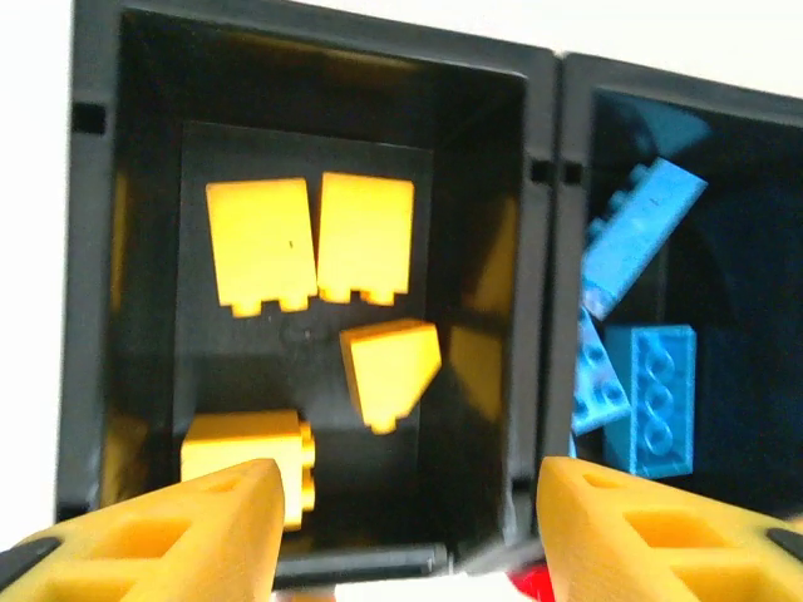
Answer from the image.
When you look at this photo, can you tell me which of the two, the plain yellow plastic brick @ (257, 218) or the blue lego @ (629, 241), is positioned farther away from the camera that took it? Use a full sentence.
Measured from the camera, the farther of the plain yellow plastic brick @ (257, 218) and the blue lego @ (629, 241) is the blue lego.

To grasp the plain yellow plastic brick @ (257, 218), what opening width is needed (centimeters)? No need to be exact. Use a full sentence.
The real width of the plain yellow plastic brick @ (257, 218) is roughly 3 centimetres.

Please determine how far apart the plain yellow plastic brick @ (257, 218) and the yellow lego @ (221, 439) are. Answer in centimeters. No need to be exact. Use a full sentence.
The distance from the plain yellow plastic brick @ (257, 218) to the yellow lego @ (221, 439) is 7 centimetres.

